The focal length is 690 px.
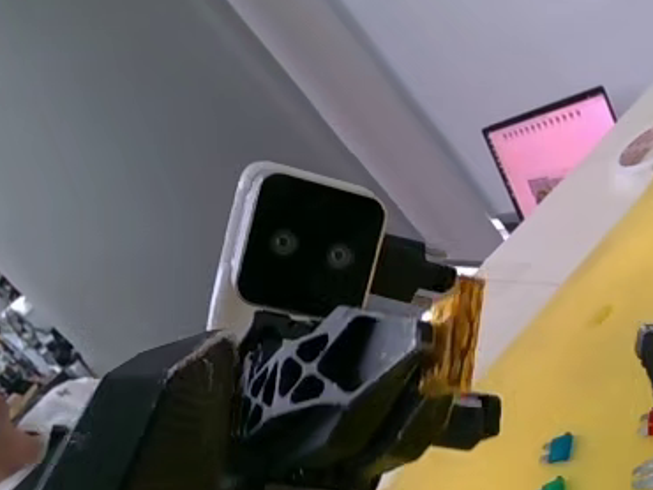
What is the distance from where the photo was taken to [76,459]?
66 millimetres

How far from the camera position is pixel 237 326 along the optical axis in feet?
0.698

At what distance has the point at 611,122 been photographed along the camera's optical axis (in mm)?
1029

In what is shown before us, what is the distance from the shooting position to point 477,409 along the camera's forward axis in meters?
0.181

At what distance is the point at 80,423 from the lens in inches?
2.76

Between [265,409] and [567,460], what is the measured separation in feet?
0.840

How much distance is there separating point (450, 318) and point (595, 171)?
0.667 m

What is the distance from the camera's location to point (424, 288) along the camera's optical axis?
234 millimetres

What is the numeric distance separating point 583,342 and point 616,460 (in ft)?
0.426

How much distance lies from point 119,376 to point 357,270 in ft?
0.477

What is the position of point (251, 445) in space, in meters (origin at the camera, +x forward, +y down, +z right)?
(0.172, 0.050, -0.018)

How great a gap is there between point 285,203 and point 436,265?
57 mm

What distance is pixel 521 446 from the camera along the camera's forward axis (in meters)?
0.399

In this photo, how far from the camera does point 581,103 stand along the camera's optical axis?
3.511 feet

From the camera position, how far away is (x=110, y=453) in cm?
6.6

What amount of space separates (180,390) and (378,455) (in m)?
0.083

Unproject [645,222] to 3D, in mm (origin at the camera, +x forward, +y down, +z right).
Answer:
(533, -17, 251)

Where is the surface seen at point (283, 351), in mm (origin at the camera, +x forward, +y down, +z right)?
(165, 25, -10)
